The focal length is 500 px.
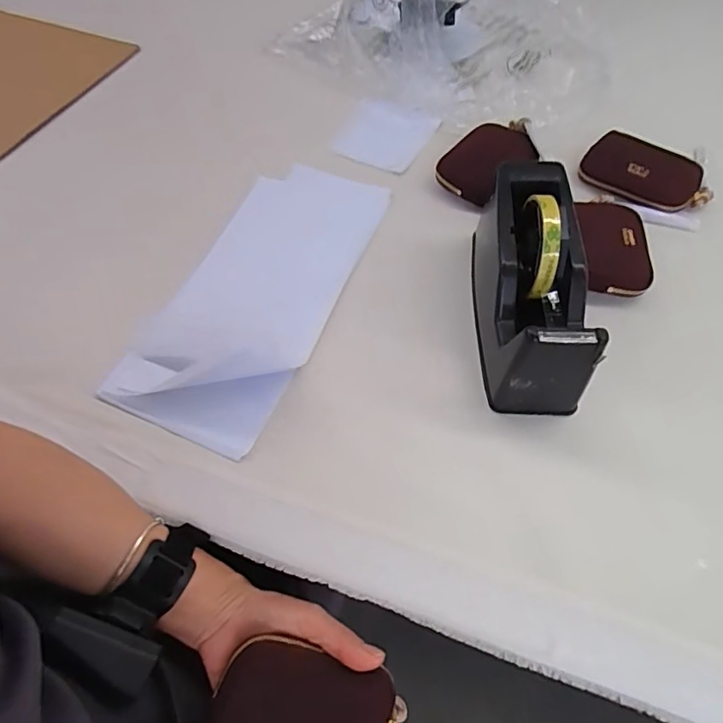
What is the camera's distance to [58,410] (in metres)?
0.419

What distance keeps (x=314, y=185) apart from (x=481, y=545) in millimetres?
384

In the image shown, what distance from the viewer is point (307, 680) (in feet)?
1.088

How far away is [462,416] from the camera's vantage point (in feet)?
1.372

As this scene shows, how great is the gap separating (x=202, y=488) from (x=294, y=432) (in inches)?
3.14

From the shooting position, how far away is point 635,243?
46.7cm

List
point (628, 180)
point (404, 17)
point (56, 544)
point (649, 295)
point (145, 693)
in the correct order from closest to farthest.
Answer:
point (56, 544)
point (145, 693)
point (649, 295)
point (628, 180)
point (404, 17)

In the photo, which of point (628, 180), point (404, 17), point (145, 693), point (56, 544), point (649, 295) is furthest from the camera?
point (404, 17)

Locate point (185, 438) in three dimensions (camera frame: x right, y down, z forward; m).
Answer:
(-0.139, 0.061, 0.396)

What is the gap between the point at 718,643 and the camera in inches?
12.57

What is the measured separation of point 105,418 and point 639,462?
42.5 cm

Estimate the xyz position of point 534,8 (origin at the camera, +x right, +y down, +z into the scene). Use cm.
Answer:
(24.1, -49.2, 70.0)

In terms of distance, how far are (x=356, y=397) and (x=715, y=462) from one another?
28.7 cm

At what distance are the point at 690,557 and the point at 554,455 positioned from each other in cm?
10.9

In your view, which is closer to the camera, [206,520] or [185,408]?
[206,520]

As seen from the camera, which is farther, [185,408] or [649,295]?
[649,295]

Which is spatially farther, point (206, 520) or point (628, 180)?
point (628, 180)

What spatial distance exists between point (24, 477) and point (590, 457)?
0.391m

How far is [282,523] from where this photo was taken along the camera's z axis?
1.186 feet

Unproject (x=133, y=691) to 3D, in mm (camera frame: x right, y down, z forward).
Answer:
(-139, 201, 306)

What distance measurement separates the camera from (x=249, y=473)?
382mm

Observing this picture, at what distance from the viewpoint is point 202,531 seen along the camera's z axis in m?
0.364

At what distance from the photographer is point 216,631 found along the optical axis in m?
0.344
